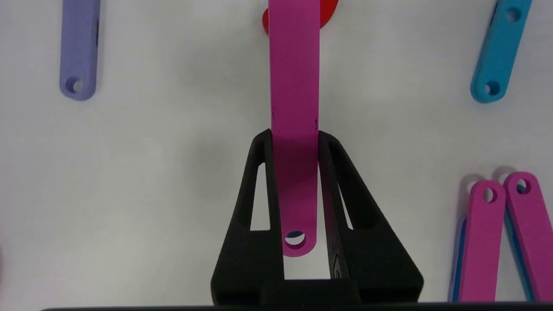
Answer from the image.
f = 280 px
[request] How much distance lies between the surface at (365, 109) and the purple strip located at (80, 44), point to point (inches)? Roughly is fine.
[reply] Close to 7 in.
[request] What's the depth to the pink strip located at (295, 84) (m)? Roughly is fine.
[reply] Around 0.11 m.
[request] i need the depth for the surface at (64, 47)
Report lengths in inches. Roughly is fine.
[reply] Depth: 7 in.
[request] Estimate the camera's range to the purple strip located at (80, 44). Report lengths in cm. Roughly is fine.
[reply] Estimated at 17 cm.
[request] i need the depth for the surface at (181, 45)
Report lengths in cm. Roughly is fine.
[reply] The surface at (181, 45) sits about 18 cm away.
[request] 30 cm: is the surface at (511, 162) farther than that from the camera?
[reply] nope
